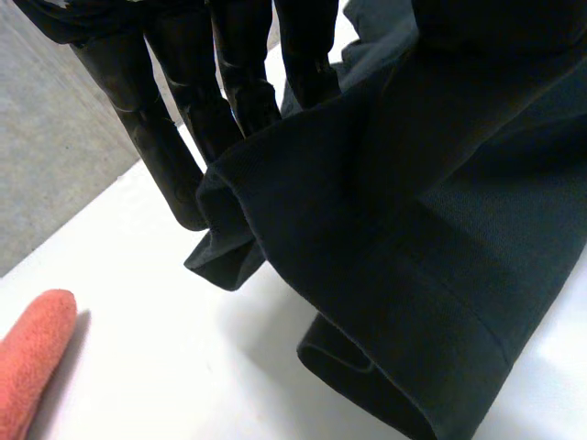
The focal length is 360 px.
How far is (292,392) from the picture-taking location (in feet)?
0.570

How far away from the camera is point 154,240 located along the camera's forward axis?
35.6 centimetres

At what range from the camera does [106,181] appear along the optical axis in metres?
0.622

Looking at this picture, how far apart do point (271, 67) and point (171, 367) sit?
0.557 meters

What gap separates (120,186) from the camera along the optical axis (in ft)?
1.900

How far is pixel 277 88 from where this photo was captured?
52.0 centimetres

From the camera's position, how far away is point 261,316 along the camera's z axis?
213 mm

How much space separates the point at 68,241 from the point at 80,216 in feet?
0.277

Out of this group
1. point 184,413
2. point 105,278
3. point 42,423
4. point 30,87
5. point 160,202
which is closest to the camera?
point 184,413

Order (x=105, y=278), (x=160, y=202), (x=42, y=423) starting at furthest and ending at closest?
(x=160, y=202), (x=105, y=278), (x=42, y=423)

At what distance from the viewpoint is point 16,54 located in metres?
0.517

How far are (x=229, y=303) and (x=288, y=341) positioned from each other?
0.056 meters

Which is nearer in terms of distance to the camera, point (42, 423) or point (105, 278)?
point (42, 423)

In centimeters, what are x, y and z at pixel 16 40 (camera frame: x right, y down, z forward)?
(-39.9, -26.3, 51.5)

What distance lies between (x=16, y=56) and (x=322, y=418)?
0.639 meters

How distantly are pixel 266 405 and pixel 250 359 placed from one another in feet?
0.089

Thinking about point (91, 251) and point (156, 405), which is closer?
point (156, 405)

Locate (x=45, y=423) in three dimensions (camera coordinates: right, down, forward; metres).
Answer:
(-0.163, 0.131, 0.233)

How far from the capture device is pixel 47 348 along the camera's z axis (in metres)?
0.245

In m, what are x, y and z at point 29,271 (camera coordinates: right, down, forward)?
(-0.372, 0.068, 0.502)

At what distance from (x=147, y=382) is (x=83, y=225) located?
39.9 centimetres

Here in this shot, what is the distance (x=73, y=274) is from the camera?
0.402 meters
